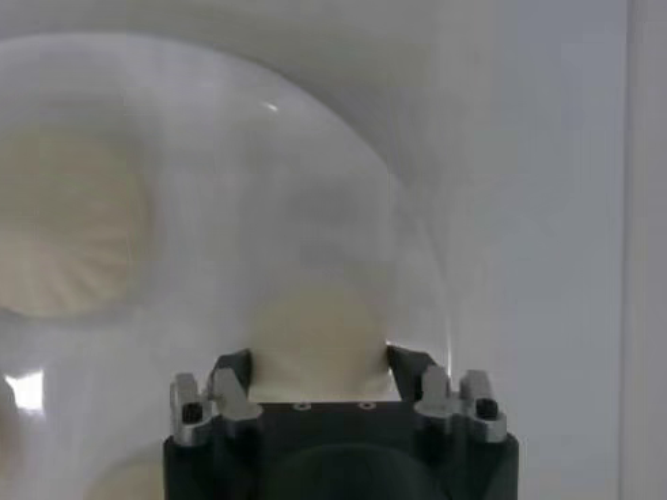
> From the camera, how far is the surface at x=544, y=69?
11 inches
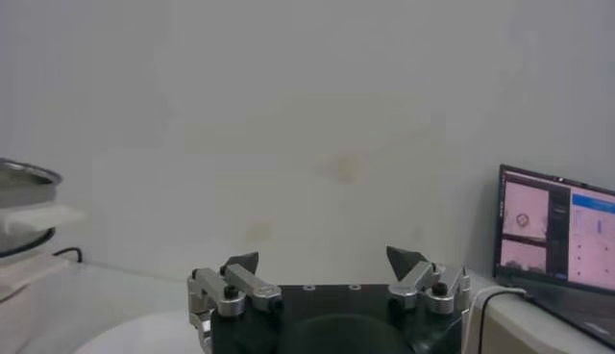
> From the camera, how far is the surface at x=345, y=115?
27 inches
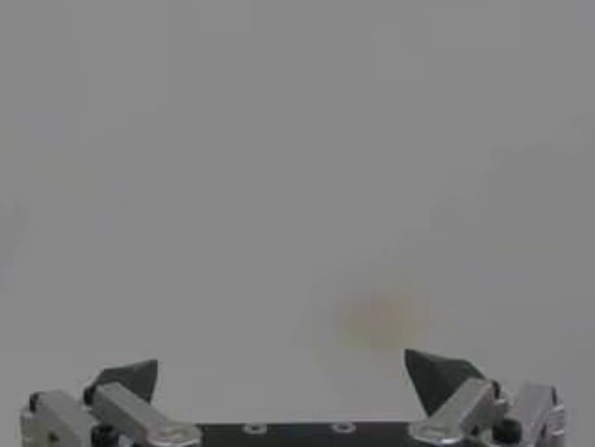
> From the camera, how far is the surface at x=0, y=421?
23 inches
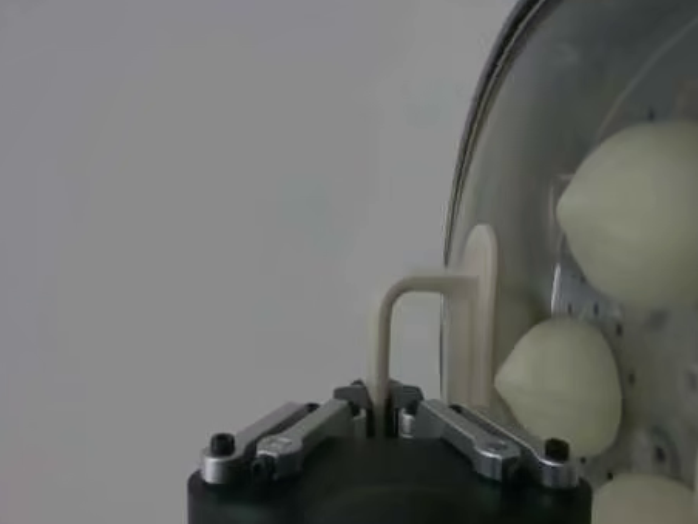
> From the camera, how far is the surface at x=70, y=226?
19 inches
